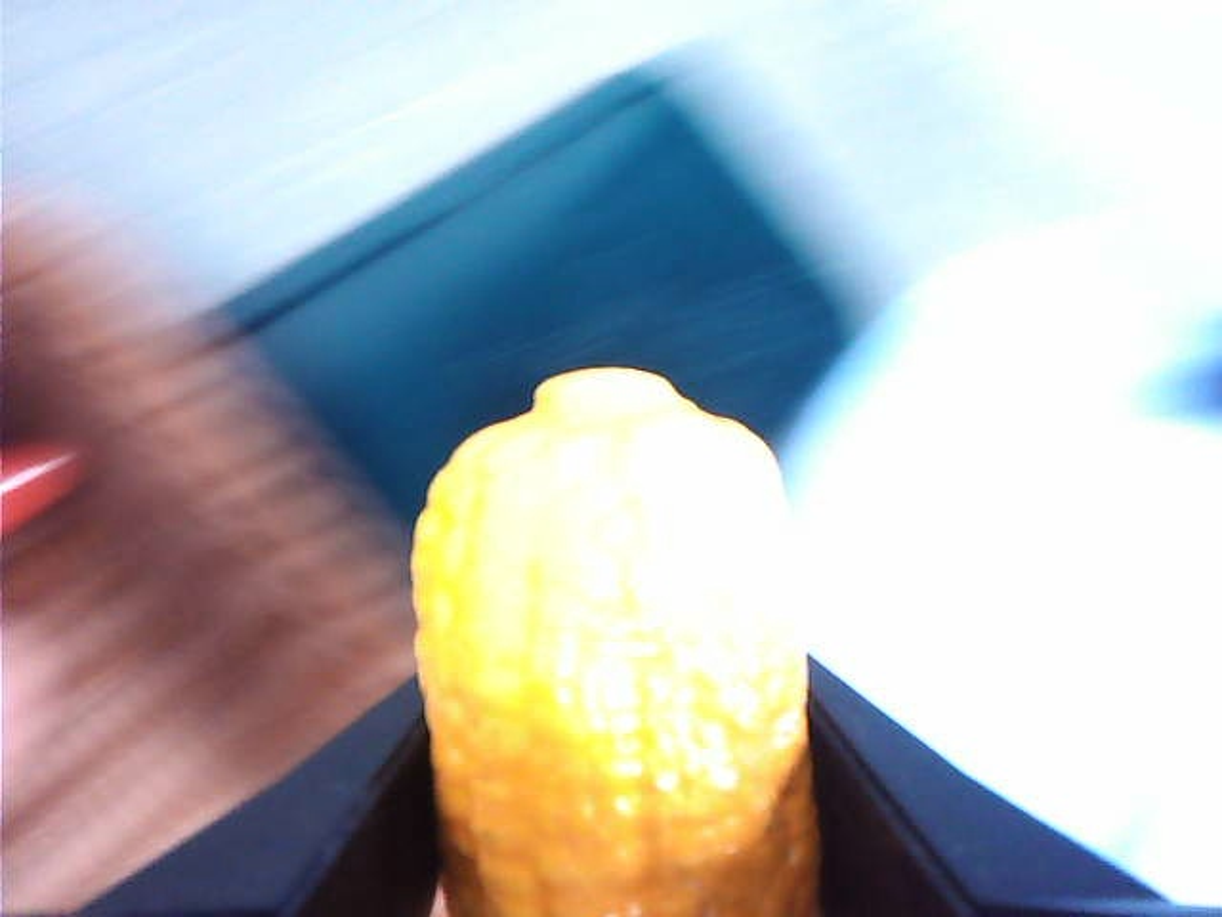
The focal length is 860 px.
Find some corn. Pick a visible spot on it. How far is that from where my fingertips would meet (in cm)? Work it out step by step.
Where the fingertips would meet: pixel (632, 668), depth ≈ 12.3 cm
Corn: pixel (611, 652), depth ≈ 7.9 cm
Ahead = object depth - fingertip depth = 7.9 - 12.3 = -4.4 cm
Right of the fingertips ≈ -0.2 cm
Down from the fingertips ≈ -1.2 cm
Distance = √(ahead² + right² + down²) = √((-4.4)² + (-0.2)² + (-1.2)²) = 4.6 cm
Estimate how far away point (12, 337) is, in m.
0.23
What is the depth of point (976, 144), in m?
0.49
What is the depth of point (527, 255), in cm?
34.2
